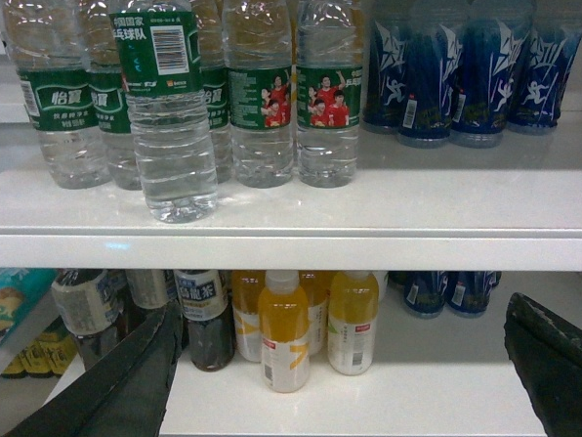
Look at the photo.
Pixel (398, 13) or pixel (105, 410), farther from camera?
pixel (398, 13)
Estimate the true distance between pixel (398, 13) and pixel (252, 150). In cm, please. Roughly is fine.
27 centimetres
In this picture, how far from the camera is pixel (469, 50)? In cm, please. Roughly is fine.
47 centimetres
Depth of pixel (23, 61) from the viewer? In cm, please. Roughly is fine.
35 centimetres
